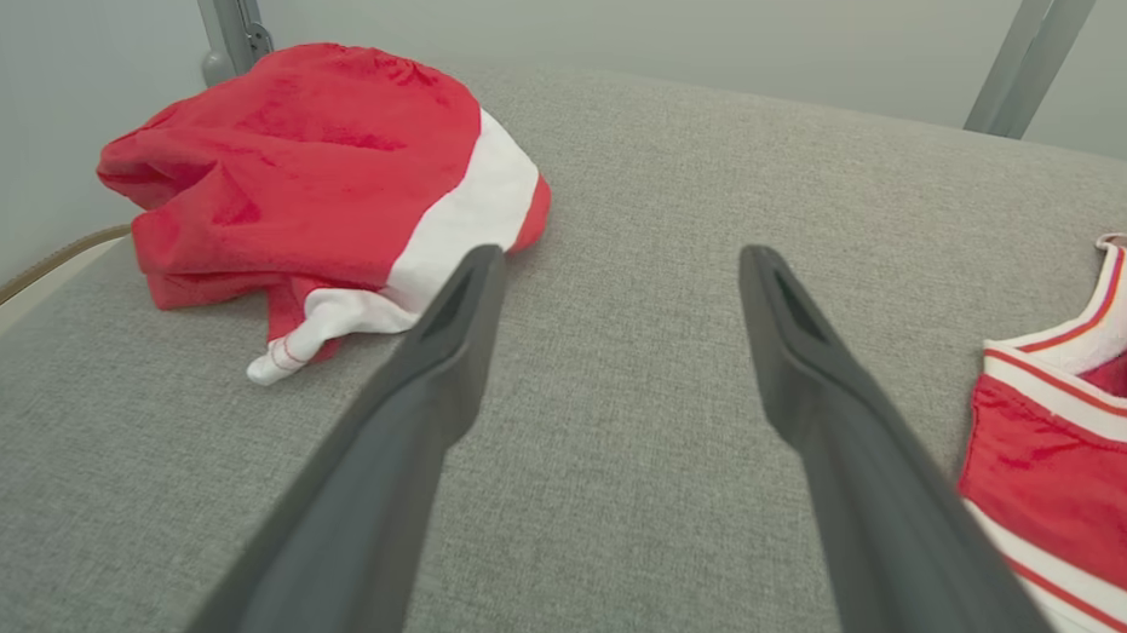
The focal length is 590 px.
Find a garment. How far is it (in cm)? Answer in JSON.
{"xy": [323, 179], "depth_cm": 24.7}
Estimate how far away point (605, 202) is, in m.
0.304
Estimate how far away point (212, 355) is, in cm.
22.1
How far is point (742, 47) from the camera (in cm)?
72.0
